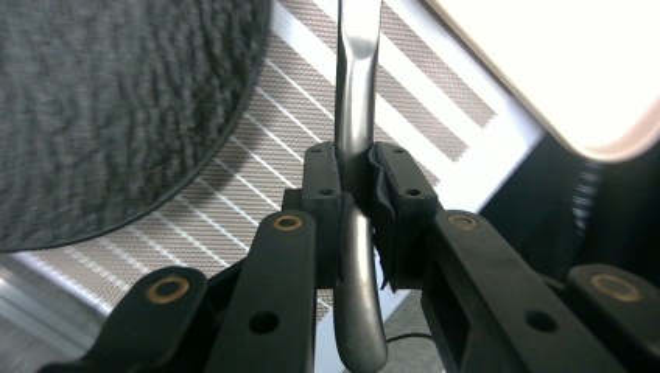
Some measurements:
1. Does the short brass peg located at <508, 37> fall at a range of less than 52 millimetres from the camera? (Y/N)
Not visible.
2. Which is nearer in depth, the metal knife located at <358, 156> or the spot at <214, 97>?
The metal knife located at <358, 156>.
